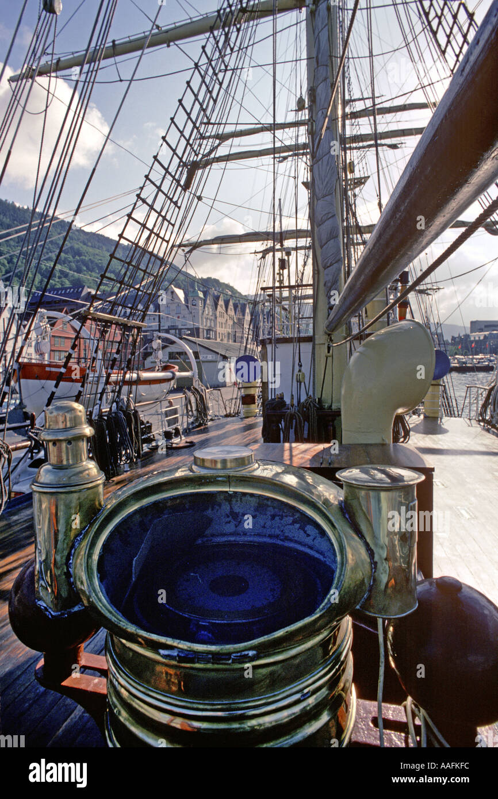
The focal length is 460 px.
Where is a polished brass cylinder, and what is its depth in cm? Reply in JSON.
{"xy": [223, 604], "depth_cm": 59.4}
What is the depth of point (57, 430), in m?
0.608
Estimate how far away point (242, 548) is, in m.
0.621
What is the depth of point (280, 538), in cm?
62.0
